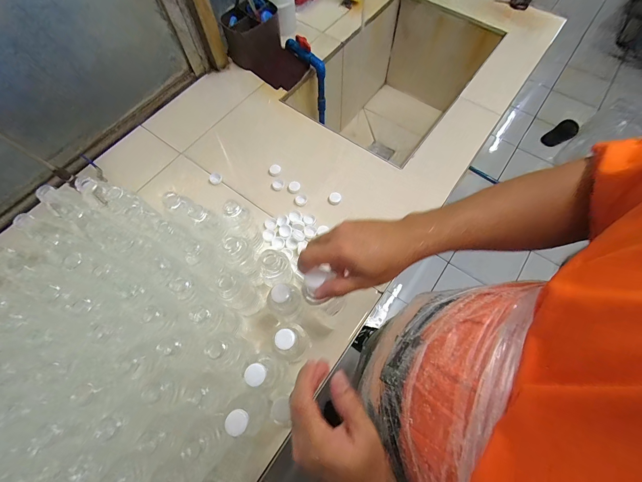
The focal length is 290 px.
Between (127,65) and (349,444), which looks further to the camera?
(127,65)

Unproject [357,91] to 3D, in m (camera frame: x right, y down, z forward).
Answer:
(0.185, -0.764, 1.494)

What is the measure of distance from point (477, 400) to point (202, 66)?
1.020 meters

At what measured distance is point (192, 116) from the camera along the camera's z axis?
990mm

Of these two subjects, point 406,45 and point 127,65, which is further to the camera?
point 406,45

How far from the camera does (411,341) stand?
327 millimetres

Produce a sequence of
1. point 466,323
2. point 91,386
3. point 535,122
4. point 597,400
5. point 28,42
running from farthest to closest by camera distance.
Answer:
point 535,122, point 28,42, point 91,386, point 466,323, point 597,400

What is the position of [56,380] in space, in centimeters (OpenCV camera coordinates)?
(-35.1, 18.4, 38.7)

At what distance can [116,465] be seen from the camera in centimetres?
35.0

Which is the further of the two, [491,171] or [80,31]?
[491,171]

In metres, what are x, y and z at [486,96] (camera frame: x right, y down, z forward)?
(0.721, -0.626, 1.268)

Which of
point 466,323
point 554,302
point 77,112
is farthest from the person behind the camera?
point 77,112

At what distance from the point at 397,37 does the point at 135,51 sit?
1.088 meters

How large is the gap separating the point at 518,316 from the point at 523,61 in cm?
128.0

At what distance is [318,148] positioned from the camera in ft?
2.708

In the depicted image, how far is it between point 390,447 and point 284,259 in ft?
0.929

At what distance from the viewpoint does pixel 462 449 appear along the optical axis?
227 mm

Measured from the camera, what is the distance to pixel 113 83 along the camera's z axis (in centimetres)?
70.6

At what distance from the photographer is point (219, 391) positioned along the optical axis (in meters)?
0.419

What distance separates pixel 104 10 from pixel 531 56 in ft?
4.425

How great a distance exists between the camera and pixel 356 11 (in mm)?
1080

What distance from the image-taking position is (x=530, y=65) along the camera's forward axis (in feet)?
3.695

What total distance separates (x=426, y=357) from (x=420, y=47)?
57.23 inches
